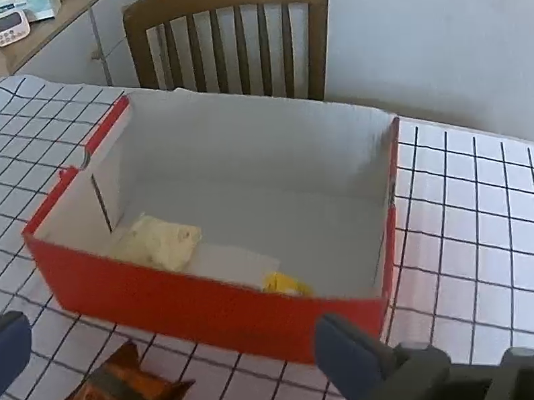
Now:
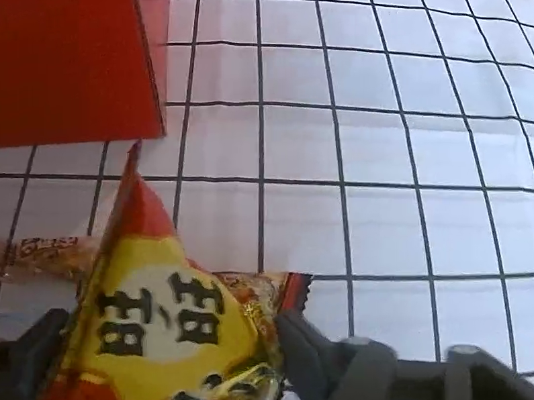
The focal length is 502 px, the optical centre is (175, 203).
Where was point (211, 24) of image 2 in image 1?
[406, 295]
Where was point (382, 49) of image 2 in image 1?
[509, 326]
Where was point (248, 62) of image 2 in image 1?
[425, 328]
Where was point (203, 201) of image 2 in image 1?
out of view
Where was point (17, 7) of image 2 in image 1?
[322, 310]
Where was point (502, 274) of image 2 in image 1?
out of view
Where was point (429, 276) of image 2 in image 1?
out of view
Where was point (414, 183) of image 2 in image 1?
out of view
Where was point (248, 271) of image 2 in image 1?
out of view
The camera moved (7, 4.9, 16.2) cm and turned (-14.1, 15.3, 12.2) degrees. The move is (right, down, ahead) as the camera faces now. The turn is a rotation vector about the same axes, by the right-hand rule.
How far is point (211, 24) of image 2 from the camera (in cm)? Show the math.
Match in image 1: (406, 295)
Lens distortion: too large to triangulate
Depth ≈ 28.9 cm
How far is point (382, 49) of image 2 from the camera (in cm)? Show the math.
Match in image 1: (509, 326)
Lens distortion: too large to triangulate
Depth ≈ 26.9 cm
